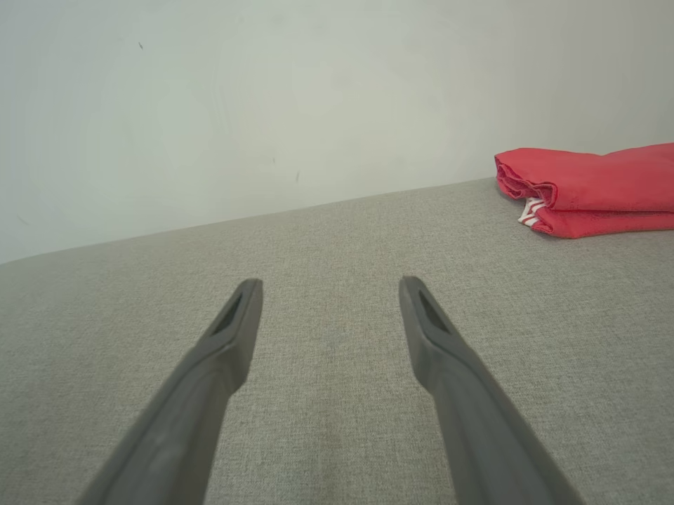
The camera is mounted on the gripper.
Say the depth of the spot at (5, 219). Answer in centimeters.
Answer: 70.1
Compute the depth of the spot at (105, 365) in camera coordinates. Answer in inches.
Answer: 9.8
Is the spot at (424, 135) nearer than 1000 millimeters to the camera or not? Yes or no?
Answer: Yes.
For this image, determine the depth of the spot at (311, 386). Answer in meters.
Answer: 0.200
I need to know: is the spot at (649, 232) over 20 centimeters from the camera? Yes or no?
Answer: Yes.
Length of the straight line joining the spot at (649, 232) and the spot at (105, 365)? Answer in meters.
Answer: 0.436
